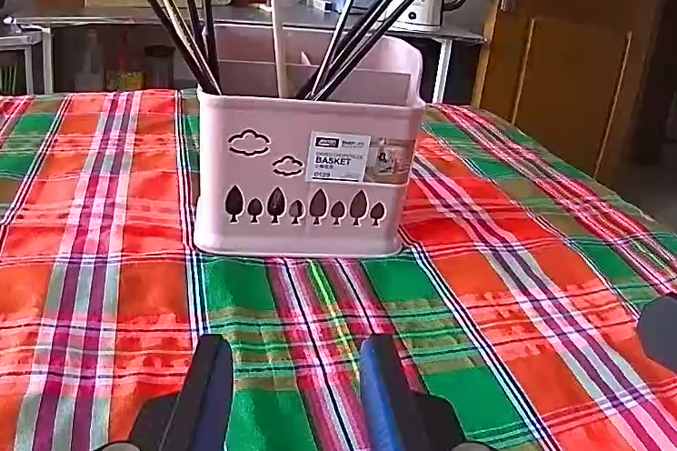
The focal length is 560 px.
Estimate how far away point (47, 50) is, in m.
1.163
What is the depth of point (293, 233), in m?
0.382
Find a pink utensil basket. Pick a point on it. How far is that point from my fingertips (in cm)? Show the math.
Where the fingertips would meet: pixel (299, 351), depth ≈ 13.1 cm
Pink utensil basket: pixel (299, 178), depth ≈ 36.4 cm
Forward = object depth - fingertip depth = 36.4 - 13.1 = 23.3 cm
Right of the fingertips ≈ -0.1 cm
Down from the fingertips ≈ -5.2 cm
Distance = sqrt(forward^2 + right^2 + down^2) = sqrt(23.3^2 + (-0.1)^2 + (-5.2)^2) = 23.9 cm
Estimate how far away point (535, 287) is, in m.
0.368
